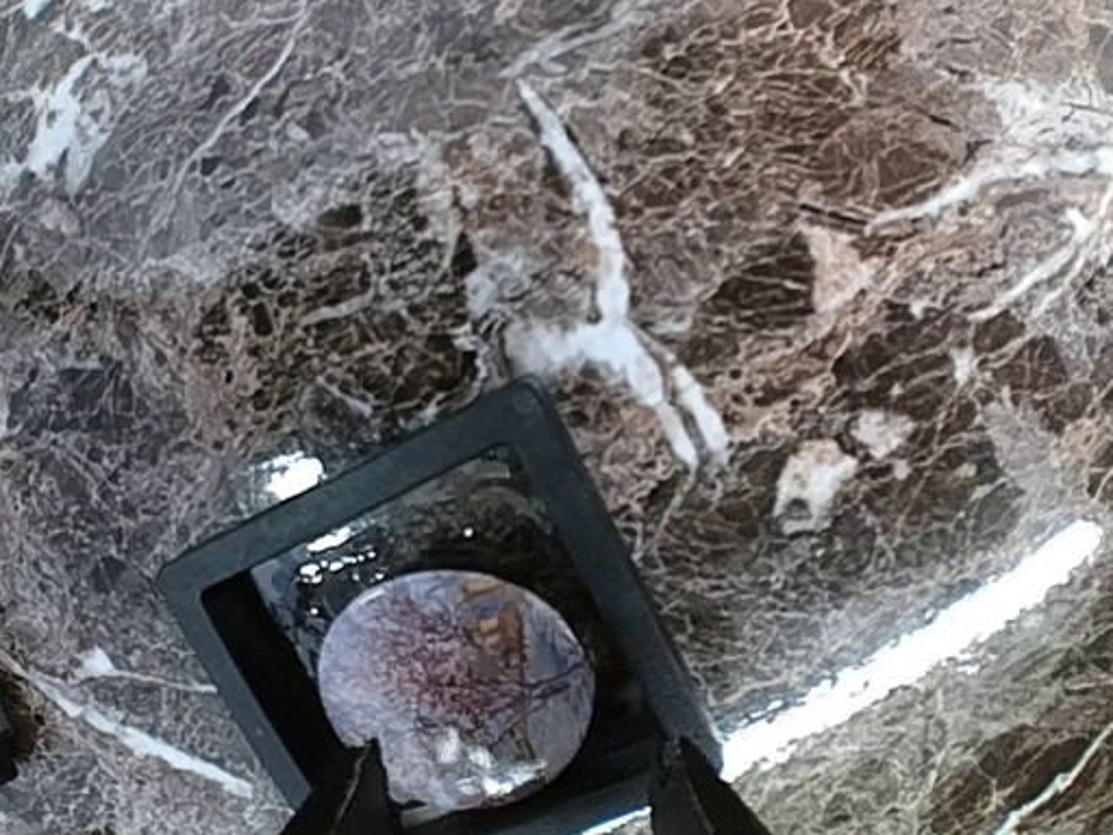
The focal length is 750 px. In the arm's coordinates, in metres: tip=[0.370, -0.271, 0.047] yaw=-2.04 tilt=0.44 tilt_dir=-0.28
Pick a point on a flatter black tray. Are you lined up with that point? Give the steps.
Flatter black tray: pixel (264, 681)
Where the gripper would land: (512, 741)
Error right in the image ≈ -0.042 m
Error up in the image ≈ 0.007 m
Image right, in the arm's axes = (cos(yaw), sin(yaw)) = (cos(-2.04), sin(-2.04)) = (-0.452, -0.892)
Image up, in the arm's axes = (-sin(yaw), cos(yaw)) = (0.892, -0.452)
Move = error right × image right + error up × image up = -0.042 × (-0.452, -0.892) + 0.007 × (0.892, -0.452) = (0.025, 0.034) m
New position = tip + move = (0.370, -0.271) + (0.025, 0.034) = (0.395, -0.237) m
Length of the move = √(0.025² + 0.034²) = 0.042 m
Lined up (within 0.02 m)? 0.042 ≥ 0.02, so no
